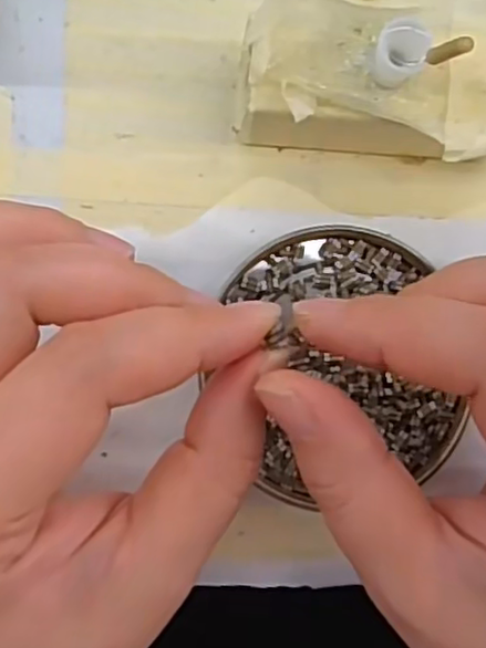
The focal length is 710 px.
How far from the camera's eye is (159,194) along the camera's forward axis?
8.49 inches

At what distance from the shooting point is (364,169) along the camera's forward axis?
0.218 m

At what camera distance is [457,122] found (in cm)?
18.7

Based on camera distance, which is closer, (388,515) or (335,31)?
(388,515)

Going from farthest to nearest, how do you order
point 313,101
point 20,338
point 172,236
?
point 172,236 > point 313,101 > point 20,338

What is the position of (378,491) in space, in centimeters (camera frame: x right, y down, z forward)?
(2.7, 3.4, 14.7)

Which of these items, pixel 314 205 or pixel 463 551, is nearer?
pixel 463 551

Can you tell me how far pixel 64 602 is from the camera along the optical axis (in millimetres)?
148

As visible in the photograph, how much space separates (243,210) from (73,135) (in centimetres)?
5.7

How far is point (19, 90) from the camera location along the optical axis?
216 millimetres

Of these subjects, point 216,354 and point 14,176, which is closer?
point 216,354

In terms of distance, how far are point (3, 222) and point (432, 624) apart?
4.80 inches

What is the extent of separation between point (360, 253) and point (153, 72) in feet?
0.283

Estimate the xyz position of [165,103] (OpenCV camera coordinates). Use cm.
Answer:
(-2.4, -6.9, 21.7)

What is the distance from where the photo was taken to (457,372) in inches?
5.15

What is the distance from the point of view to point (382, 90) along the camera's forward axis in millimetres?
187

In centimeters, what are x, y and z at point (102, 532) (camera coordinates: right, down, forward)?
(-2.9, 4.3, 15.6)

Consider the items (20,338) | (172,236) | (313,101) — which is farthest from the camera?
(172,236)

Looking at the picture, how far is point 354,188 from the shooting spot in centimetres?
21.7

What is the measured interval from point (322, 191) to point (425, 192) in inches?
1.29

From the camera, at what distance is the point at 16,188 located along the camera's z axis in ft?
0.703

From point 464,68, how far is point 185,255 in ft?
0.319

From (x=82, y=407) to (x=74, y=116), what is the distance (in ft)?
0.390
